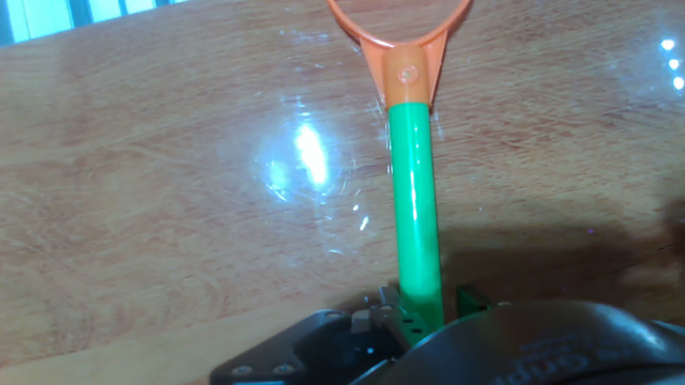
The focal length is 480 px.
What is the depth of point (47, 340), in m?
0.254
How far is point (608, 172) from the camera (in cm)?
24.3
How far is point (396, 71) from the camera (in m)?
0.226
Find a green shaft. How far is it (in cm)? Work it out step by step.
Position in the image: (410, 118)
Edge pixels: (396, 217), (435, 215)
Size in pixels = sqrt((435 - 396)**2 + (217 - 215)**2) = 39 px
Real size ~ 1.7 cm
Distance from the camera = focal length * real size / size in pixels = 480 * 1.7 / 39 = 20.9 cm
